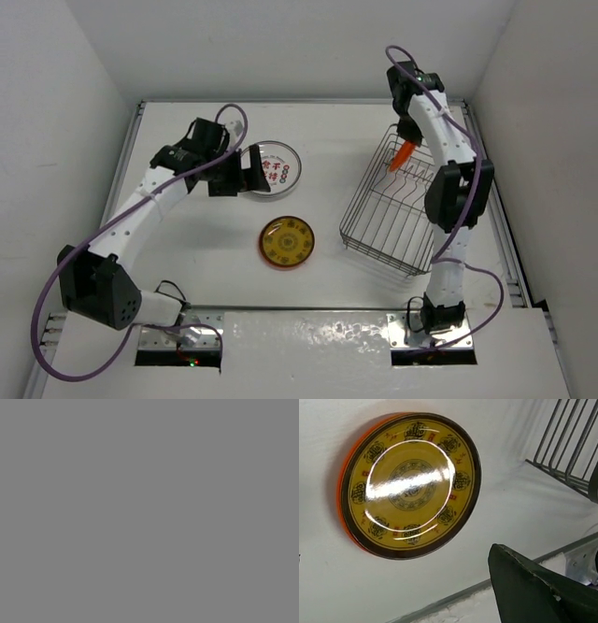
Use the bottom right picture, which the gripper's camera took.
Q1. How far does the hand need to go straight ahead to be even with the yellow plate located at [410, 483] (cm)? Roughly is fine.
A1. About 15 cm.

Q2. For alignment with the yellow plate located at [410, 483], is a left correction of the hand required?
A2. No.

